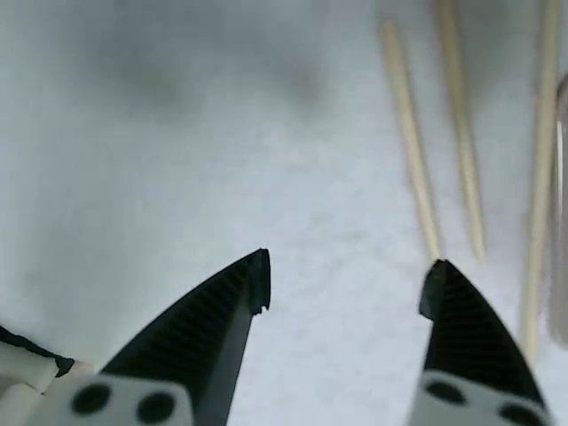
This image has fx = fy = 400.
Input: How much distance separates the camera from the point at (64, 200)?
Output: approx. 0.184 meters
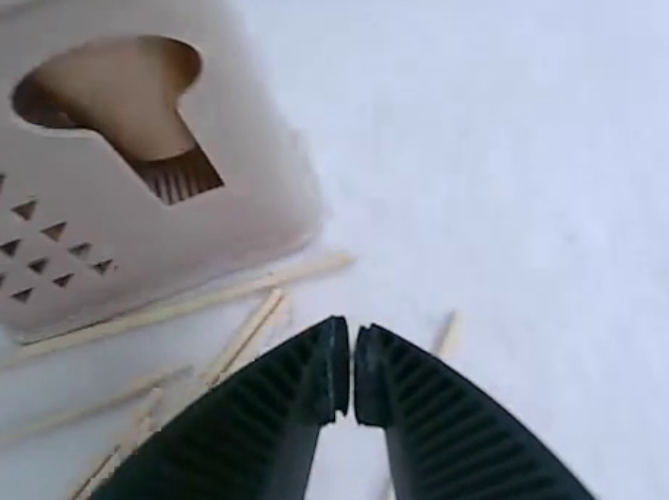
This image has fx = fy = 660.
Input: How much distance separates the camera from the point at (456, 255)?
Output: approx. 0.281 meters
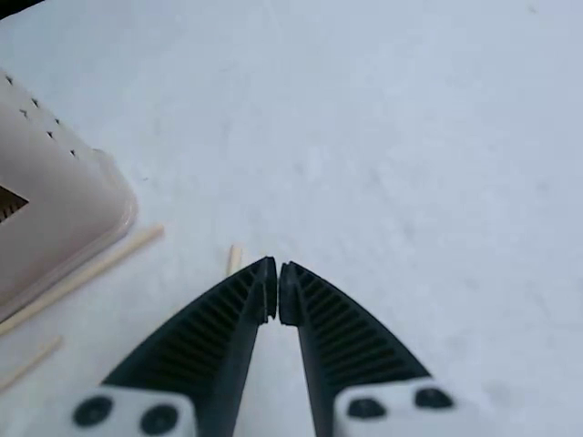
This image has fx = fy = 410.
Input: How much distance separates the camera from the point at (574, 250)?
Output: approx. 0.195 meters
